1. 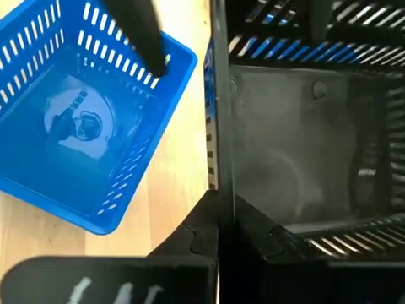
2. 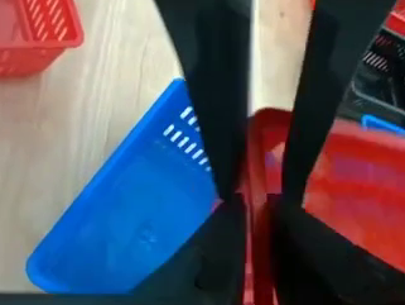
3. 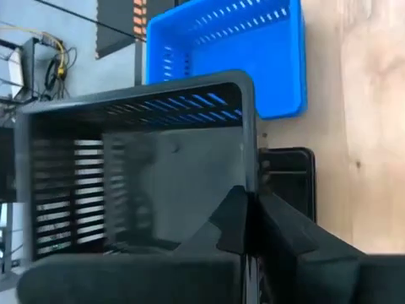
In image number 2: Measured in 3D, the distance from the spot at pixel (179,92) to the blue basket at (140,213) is 9 cm.
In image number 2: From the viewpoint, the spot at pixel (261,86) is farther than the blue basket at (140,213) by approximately 10 cm.
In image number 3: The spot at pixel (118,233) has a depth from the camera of 19 cm.
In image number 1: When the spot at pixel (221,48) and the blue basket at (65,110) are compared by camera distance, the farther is the blue basket at (65,110).
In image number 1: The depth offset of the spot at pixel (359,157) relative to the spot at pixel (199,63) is -11 cm.
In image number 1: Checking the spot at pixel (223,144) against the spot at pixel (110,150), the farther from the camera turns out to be the spot at pixel (110,150).
